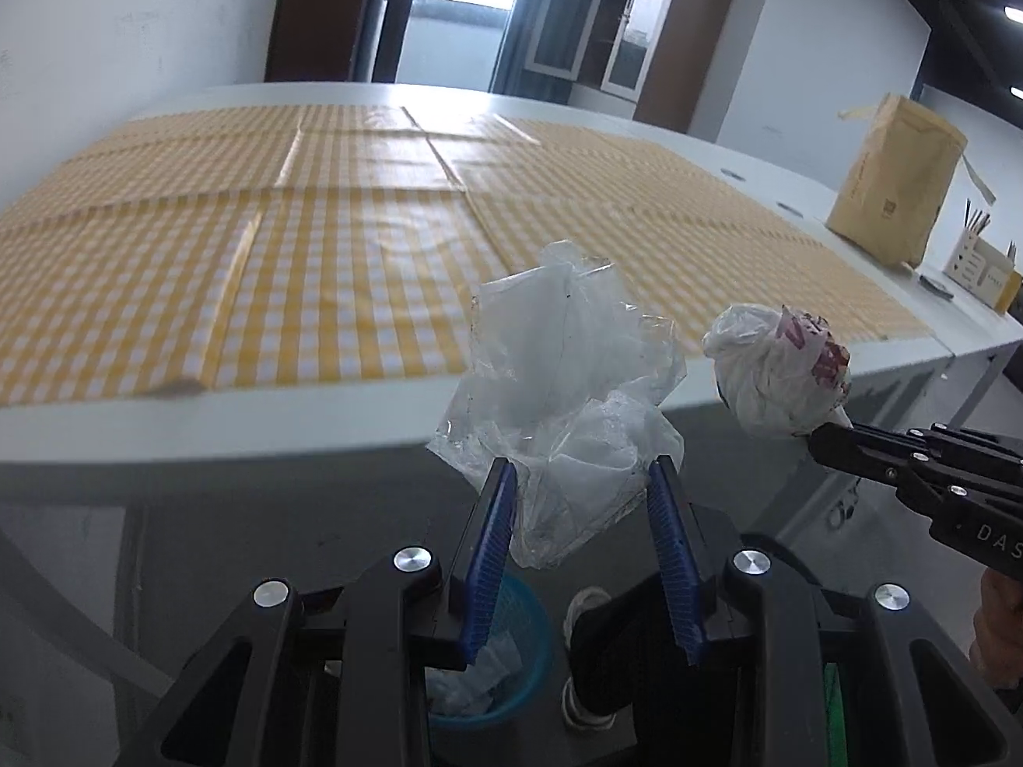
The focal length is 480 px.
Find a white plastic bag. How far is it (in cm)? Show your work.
Location: (567, 378)
Opposite edges: (461, 471), (659, 318)
Apparent size = √((659 - 461)² + (471 - 318)²) = 250 px
True size ≈ 7.9 cm
Depth = focal length · true size / apparent size = 480 · 7.9 / 250 = 15.2 cm
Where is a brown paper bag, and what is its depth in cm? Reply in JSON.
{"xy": [891, 195], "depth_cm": 74.5}
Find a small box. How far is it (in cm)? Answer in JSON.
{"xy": [978, 265], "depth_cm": 104.2}
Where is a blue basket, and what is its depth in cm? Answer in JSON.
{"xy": [520, 613], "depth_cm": 63.4}
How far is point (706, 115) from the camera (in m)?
2.531
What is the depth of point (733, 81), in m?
2.303
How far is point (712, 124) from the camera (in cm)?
249.2
